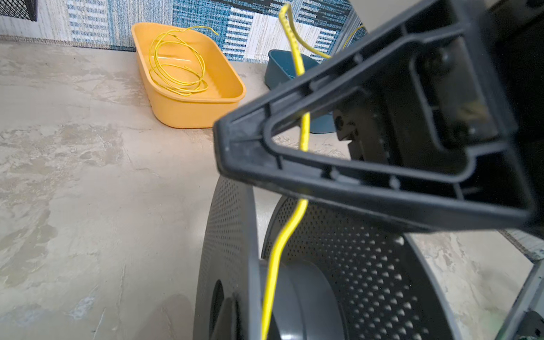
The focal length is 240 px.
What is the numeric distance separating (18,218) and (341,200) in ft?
1.04

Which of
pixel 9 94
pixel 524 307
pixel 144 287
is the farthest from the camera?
pixel 524 307

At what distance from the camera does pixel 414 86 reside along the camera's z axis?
7.7cm

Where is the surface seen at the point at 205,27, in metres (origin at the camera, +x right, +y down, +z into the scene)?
(-0.167, -0.331, 0.588)

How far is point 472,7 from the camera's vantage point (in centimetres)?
7.6

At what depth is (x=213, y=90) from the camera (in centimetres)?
49.9

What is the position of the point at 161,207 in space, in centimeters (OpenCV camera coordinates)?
(-14.2, 4.4, 28.7)

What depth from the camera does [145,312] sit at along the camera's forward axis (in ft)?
0.69

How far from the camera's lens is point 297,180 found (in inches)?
2.55

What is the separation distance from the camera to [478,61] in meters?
0.07

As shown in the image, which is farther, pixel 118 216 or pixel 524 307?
pixel 524 307

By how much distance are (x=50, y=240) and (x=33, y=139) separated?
14.4cm

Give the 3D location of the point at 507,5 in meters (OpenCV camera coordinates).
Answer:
(0.067, -0.044, 0.077)

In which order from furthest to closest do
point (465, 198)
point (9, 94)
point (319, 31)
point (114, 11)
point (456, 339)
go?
point (319, 31) → point (114, 11) → point (9, 94) → point (456, 339) → point (465, 198)

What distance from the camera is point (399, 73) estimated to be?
0.08 m

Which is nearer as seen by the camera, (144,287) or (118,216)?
(144,287)

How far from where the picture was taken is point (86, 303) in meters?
0.20

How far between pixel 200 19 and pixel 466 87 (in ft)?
2.08

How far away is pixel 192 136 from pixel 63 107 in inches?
7.49

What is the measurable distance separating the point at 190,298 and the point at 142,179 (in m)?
0.16

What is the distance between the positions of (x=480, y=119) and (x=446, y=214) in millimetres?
25

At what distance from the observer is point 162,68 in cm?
47.6

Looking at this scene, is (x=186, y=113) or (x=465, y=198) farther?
(x=186, y=113)
